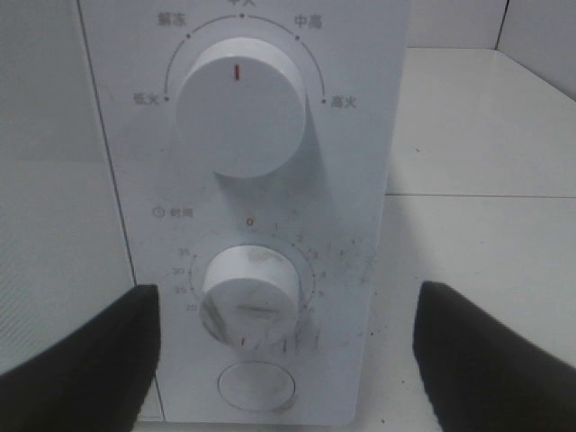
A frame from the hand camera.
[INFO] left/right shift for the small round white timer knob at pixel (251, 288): 12 mm left
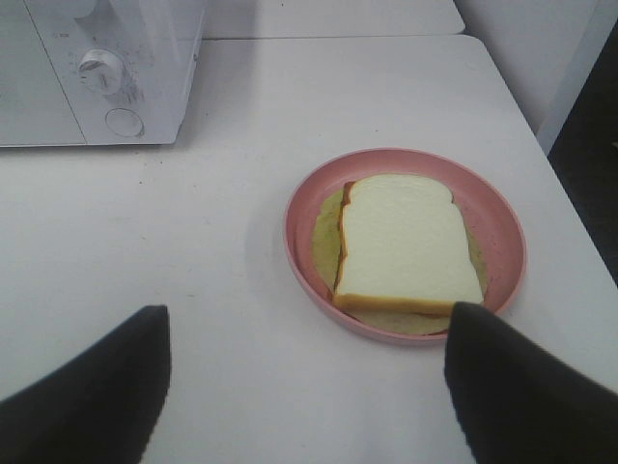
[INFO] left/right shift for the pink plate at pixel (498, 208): 181 mm right
